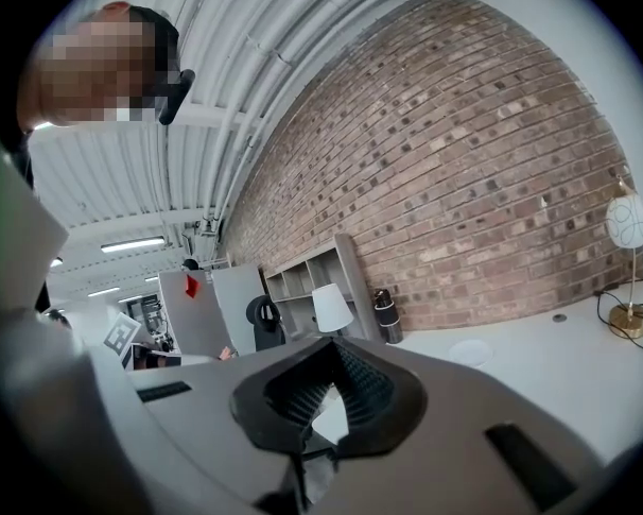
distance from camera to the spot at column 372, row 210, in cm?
Depth: 75.1 cm.

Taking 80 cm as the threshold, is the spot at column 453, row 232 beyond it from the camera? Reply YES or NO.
NO

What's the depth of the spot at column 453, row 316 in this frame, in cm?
The camera is 54.1 cm from the spot at column 453, row 316.

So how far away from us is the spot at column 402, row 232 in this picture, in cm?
Depth: 66.3 cm.

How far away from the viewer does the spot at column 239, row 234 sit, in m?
2.320 m or so.

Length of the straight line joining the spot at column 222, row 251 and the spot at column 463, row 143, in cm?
About 427.4 cm.

